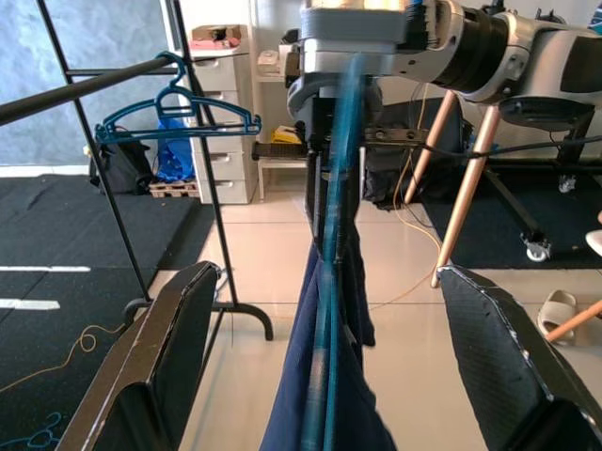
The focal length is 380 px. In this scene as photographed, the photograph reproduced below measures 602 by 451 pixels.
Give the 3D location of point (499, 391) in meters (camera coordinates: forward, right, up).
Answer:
(0.077, 0.039, -0.034)

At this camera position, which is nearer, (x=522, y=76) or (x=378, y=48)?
(x=378, y=48)

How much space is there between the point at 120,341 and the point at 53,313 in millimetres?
1213

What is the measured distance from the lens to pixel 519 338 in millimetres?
74

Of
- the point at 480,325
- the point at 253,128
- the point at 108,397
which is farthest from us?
the point at 253,128

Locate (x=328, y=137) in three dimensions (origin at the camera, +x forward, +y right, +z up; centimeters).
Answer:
(22.8, 1.3, 5.1)

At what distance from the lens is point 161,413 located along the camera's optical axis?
0.224 ft

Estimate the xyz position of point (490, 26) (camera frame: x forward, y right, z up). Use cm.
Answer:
(29.6, 14.3, 15.2)

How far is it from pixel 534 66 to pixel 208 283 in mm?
324

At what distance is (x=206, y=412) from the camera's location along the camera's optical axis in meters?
0.910

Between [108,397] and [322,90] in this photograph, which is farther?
[322,90]

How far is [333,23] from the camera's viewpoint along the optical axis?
0.179 metres

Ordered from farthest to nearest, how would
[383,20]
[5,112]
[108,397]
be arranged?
1. [5,112]
2. [383,20]
3. [108,397]

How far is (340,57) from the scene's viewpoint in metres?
0.189

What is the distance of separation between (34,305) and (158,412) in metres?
1.272

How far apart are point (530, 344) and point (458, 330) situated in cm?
2.5

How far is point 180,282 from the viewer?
0.297 feet

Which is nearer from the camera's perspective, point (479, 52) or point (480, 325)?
point (480, 325)

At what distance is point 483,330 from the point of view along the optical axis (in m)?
0.085

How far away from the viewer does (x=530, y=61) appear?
1.006 ft

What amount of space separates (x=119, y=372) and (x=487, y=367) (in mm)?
73

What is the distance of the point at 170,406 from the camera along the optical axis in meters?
0.072
